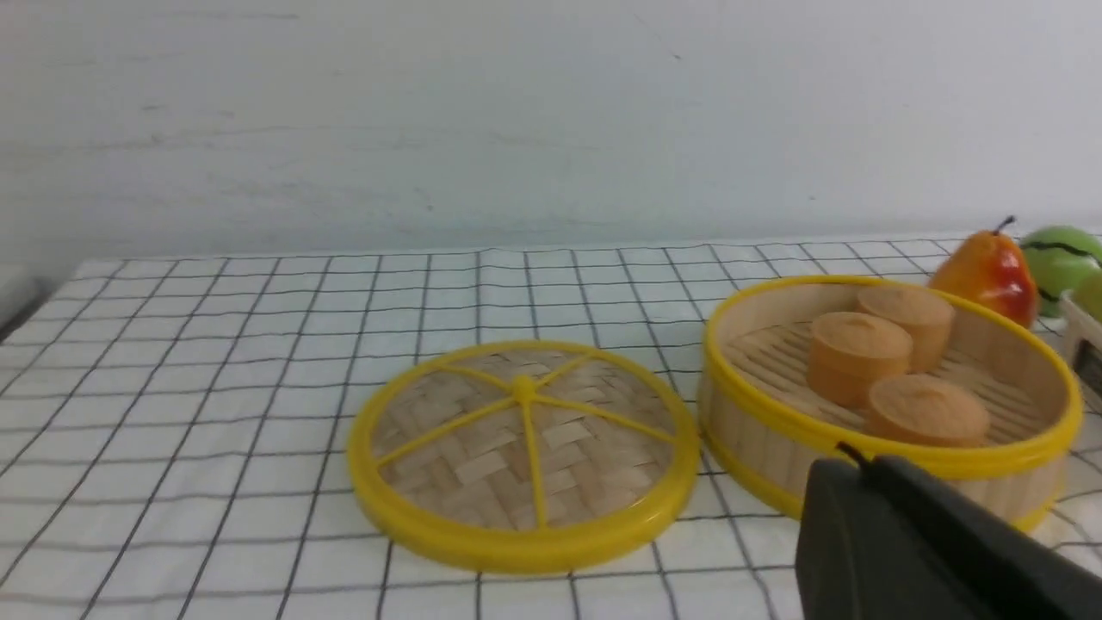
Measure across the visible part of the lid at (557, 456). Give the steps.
Real size ≈ 21.3 cm
Endpoints: (349, 456), (697, 456)
Apparent size = 697 − 349 = 348 px
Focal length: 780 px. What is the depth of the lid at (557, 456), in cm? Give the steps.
Depth = focal length × real size ÷ apparent size = 780 × 21.3 ÷ 348 = 47.7 cm
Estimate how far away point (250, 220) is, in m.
0.763
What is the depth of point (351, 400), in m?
0.557
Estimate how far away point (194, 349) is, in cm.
61.9
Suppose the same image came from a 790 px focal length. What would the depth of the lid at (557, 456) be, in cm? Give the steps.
Depth = focal length × real size ÷ apparent size = 790 × 21.3 ÷ 348 = 48.4 cm
